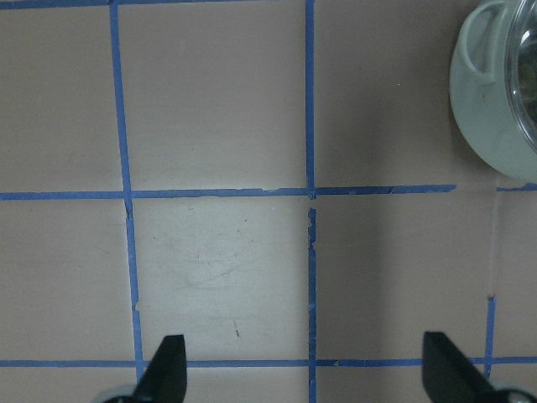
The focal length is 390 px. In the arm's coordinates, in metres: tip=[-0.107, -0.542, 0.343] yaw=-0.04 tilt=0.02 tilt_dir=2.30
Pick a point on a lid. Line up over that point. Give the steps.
Lid: pixel (521, 67)
Where the gripper would land: (285, 220)
Gap right in the image ≈ 0.223 m
Gap up in the image ≈ 0.160 m
Image right, in the arm's axes = (cos(yaw), sin(yaw)) = (cos(-0.04), sin(-0.04)) = (0.999, -0.040)
Image up, in the arm's axes = (-sin(yaw), cos(yaw)) = (0.040, 0.999)
Move = gap right × image right + gap up × image up = 0.223 × (0.999, -0.040) + 0.160 × (0.040, 0.999) = (0.229, 0.151) m
New position = tip + move = (-0.107, -0.542) + (0.229, 0.151) = (0.122, -0.391) m
Length of the move = √(0.229² + 0.151²) = 0.274 m
Already lined up (within 0.02 m)? 0.274 ≥ 0.02, so no
